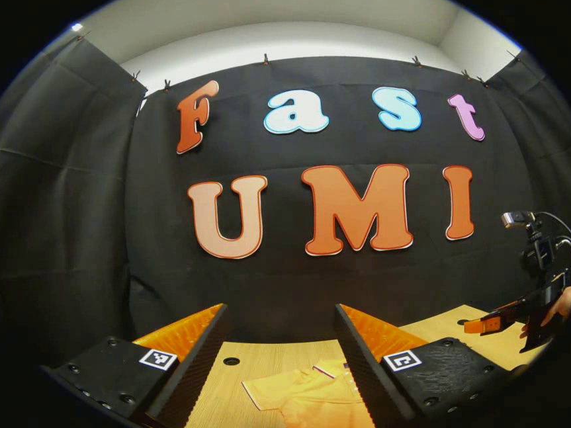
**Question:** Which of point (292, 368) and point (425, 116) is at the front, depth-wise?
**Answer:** point (292, 368)

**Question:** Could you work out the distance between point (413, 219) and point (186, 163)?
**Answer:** Estimated: 92.7 cm.

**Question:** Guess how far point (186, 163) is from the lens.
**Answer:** 81.9 cm or so.

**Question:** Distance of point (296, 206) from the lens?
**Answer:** Looks like 68.8 cm.

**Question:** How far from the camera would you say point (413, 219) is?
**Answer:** I'd estimate 64.1 cm.

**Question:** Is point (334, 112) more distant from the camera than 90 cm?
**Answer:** no

